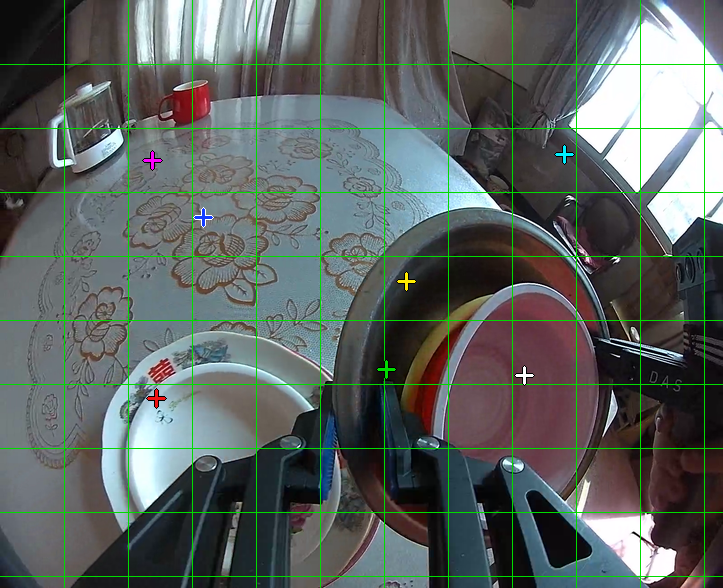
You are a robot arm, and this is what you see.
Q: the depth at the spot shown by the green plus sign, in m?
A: 0.126 m
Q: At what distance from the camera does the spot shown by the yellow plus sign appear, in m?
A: 0.122 m
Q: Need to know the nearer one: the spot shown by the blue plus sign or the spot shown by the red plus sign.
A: the spot shown by the red plus sign
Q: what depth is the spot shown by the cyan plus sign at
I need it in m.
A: 1.471 m
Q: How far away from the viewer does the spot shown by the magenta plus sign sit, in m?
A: 0.328 m
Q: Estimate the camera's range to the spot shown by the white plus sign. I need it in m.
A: 0.145 m
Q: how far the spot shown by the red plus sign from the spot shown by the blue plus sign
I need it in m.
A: 0.239 m
